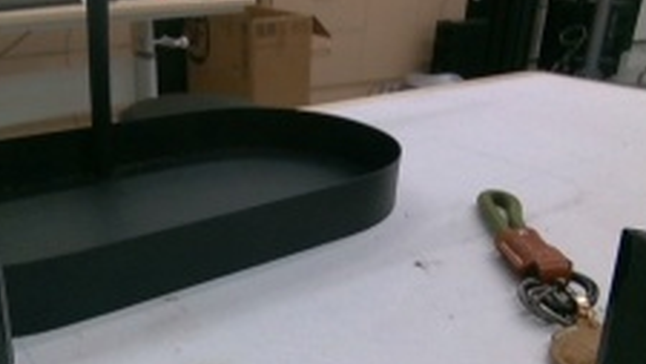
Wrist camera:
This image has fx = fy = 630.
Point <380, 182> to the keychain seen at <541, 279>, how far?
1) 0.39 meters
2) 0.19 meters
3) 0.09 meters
3
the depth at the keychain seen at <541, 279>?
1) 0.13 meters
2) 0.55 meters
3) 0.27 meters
3
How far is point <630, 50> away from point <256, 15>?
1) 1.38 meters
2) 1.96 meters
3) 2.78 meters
3
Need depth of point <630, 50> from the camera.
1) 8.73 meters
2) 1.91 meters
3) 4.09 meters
3
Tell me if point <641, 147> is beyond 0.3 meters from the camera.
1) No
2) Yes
2
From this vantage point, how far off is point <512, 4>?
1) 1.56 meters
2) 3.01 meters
1
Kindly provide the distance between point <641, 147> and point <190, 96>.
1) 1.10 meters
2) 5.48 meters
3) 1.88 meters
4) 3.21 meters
1
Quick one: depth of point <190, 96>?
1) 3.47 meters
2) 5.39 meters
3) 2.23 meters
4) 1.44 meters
4
